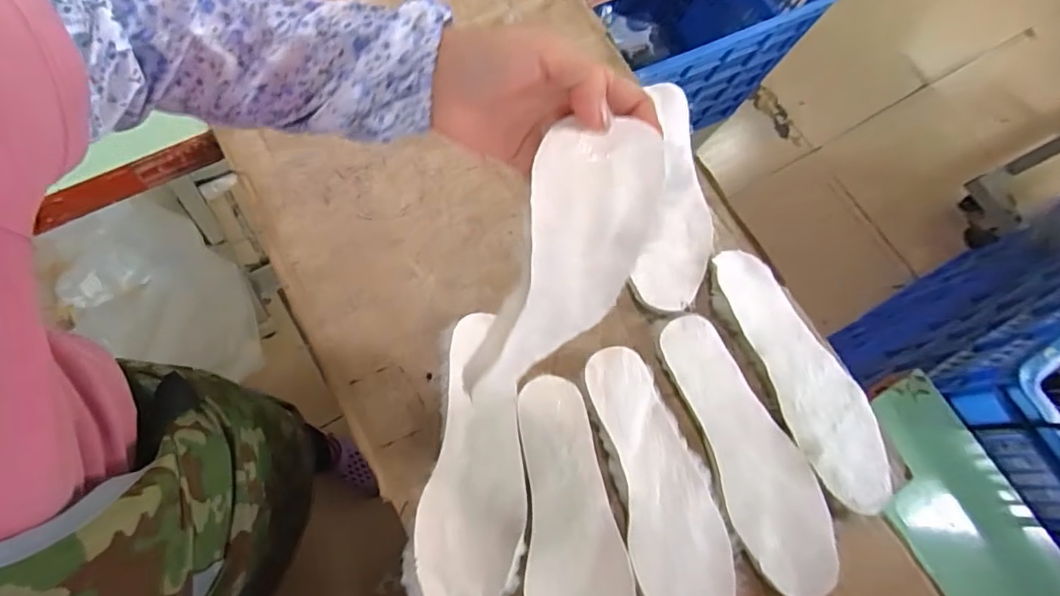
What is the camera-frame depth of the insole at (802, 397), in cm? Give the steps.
Opposite edges: (742, 251), (875, 515)
Actual size parallel to the image plane ≈ 29.5 cm
Apparent size = √((875 − 742)² + (515 − 251)²) = 296 px
Focal length ≈ 550 px
Distance = focal length × actual size ÷ apparent size = 550 × 29.5 ÷ 296 = 54.8 cm
